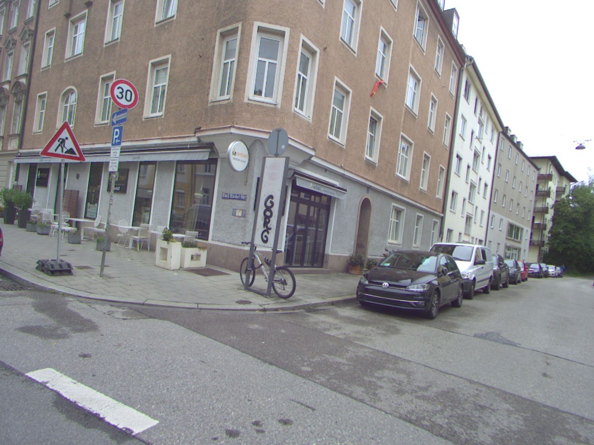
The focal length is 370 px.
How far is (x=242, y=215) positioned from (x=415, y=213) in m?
13.6

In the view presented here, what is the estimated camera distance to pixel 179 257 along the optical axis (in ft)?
31.0

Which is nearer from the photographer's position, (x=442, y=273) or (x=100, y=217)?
(x=442, y=273)

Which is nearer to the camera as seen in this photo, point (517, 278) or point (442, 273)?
point (442, 273)

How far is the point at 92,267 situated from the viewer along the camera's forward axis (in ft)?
27.9

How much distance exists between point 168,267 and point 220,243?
6.20ft

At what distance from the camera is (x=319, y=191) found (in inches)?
488

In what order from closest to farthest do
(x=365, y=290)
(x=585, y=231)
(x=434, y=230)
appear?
(x=365, y=290) < (x=434, y=230) < (x=585, y=231)

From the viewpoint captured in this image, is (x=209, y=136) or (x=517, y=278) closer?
(x=209, y=136)

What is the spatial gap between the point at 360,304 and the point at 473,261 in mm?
5857

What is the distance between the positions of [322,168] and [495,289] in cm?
1038

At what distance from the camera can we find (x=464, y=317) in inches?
336

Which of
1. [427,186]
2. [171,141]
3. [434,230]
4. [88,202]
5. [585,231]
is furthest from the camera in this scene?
[585,231]

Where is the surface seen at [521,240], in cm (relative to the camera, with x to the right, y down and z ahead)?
(3079, 245, 5086)

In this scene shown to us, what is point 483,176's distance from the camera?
3551cm

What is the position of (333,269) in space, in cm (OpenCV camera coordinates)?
(141, 174, 1415)

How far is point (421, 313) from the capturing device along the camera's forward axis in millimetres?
8512

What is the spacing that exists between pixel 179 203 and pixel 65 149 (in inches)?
211

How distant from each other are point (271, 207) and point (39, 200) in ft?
55.0

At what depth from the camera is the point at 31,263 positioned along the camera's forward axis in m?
8.22

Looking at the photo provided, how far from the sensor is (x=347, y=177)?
1452 centimetres

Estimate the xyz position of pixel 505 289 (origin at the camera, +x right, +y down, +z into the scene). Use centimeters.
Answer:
(1016, 314, 1799)

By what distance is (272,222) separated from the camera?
7.93 metres
